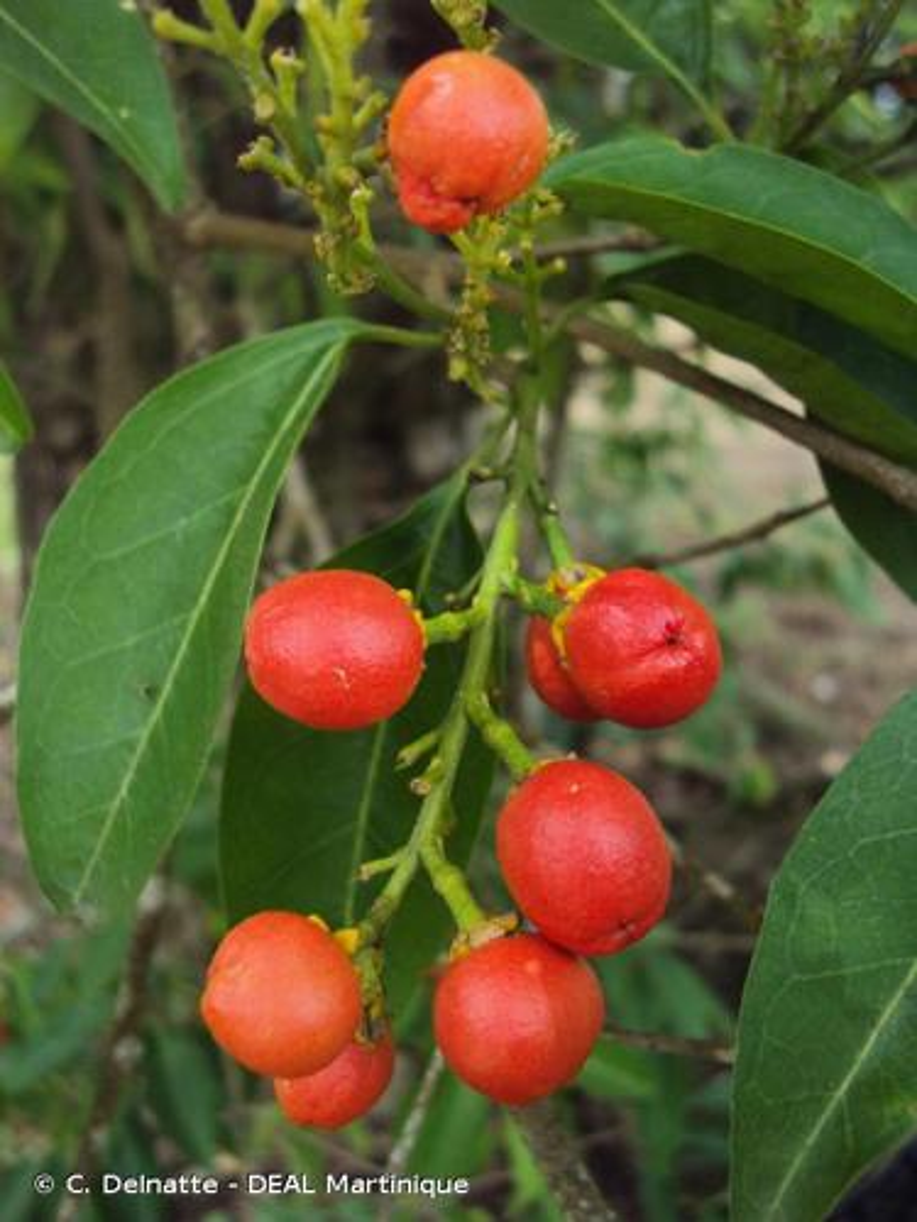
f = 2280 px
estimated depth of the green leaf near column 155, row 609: 19 centimeters
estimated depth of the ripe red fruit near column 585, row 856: 17 centimeters
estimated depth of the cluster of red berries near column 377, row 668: 17 centimeters
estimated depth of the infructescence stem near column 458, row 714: 19 centimeters
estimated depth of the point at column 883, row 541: 21 centimeters
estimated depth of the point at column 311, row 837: 21 centimeters
